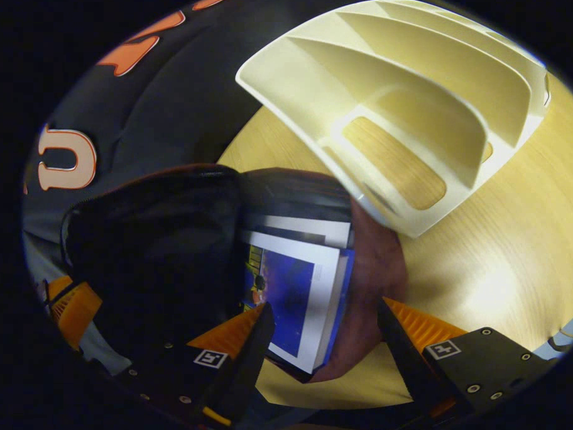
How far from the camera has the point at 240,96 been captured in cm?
40.5

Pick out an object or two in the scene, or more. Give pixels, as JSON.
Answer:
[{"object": "table", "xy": [528, 244]}]

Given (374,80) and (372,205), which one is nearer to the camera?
(372,205)

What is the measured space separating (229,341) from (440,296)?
0.689 feet

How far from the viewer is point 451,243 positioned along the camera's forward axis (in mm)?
158

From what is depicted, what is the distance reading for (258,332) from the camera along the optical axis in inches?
4.10

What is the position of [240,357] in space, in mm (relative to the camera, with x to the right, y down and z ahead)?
(-26, 77, 73)

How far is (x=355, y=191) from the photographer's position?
0.342ft

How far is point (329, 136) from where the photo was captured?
28.4cm

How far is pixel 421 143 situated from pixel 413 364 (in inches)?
10.09

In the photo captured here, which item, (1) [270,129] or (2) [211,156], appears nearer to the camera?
(1) [270,129]

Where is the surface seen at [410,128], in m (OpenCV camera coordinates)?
(0.157, -0.133, 0.205)

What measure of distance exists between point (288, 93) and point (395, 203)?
0.20m

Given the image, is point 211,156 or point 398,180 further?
point 211,156

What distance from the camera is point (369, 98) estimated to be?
244mm

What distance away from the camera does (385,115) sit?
0.23 m

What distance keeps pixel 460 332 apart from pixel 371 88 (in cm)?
34.0

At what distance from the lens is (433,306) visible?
0.16m
